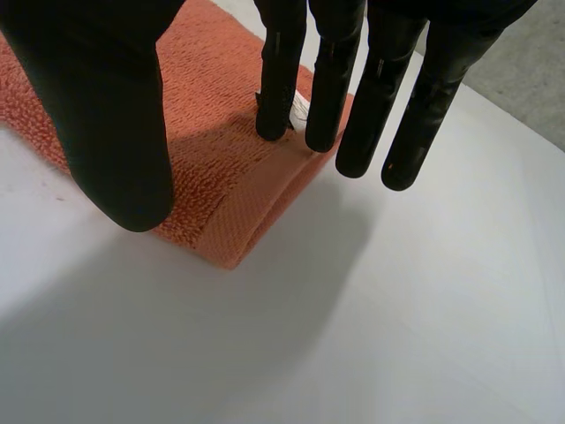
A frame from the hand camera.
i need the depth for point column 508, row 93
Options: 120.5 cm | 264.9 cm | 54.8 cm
54.8 cm
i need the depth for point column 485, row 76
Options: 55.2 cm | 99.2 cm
55.2 cm
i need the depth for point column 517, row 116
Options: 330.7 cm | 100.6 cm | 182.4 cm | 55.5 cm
55.5 cm
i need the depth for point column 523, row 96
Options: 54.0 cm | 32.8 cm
54.0 cm
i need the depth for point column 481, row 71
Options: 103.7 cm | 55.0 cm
55.0 cm
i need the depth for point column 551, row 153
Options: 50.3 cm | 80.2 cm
50.3 cm
